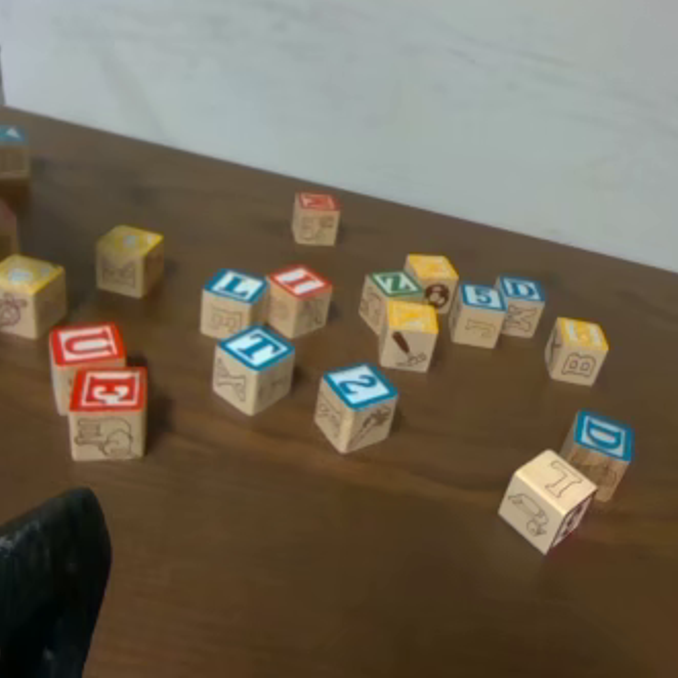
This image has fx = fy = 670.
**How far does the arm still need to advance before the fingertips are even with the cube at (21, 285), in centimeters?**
24.1

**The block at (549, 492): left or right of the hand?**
right

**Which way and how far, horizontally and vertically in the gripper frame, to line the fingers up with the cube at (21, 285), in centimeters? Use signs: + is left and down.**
(+21.6, +6.1)

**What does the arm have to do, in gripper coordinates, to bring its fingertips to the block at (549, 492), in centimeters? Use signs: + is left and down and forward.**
(-5.1, +13.5, +17.2)

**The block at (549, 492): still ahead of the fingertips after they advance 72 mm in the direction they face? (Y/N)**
Y.

